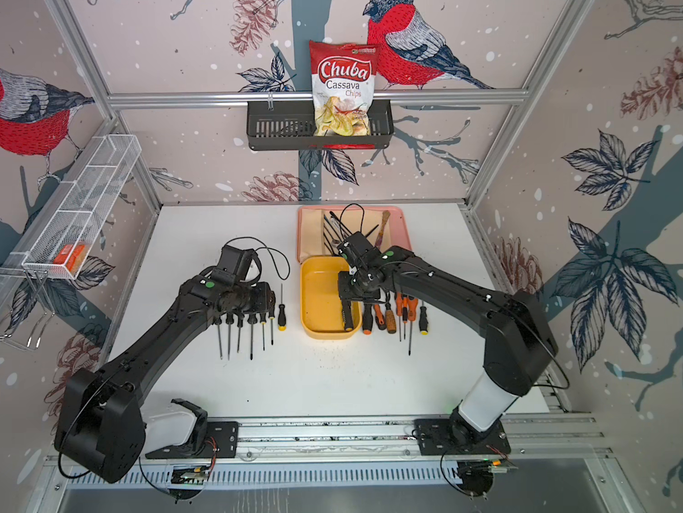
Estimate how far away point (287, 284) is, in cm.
100.5
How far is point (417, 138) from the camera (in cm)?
110.6
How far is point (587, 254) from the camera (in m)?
0.782
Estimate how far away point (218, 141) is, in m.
1.092
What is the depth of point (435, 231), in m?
1.149
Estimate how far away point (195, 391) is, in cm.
81.7
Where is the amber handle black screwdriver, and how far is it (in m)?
(391, 325), 0.905 m
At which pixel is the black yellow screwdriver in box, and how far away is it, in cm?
(263, 316), 93.6 cm
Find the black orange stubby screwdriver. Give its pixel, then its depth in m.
(368, 321), 0.909 m
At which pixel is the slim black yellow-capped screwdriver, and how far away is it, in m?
(282, 327), 0.907 m
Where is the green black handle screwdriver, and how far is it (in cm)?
(252, 321), 91.7 cm
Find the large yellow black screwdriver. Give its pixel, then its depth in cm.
(272, 313), 94.3 cm
